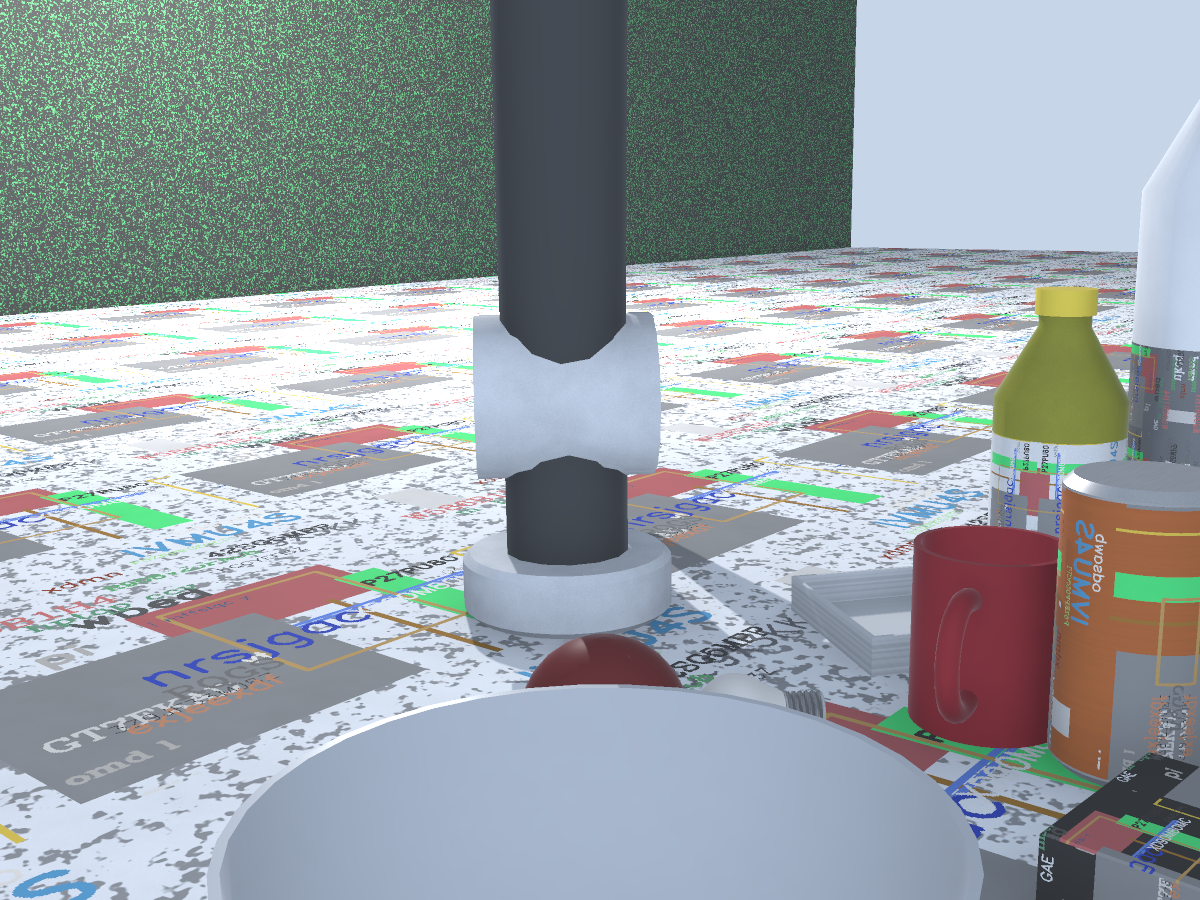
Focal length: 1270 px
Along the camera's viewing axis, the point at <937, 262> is four thousand two hundred thirty-five millimetres out.
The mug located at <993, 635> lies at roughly five hundred thirty-six millimetres from the camera.
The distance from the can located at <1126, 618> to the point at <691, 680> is two hundred fourteen millimetres.
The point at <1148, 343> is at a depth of six hundred forty-seven millimetres.
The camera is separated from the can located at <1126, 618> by four hundred eighty-eight millimetres.
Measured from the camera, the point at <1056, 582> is five hundred twenty-six millimetres away.
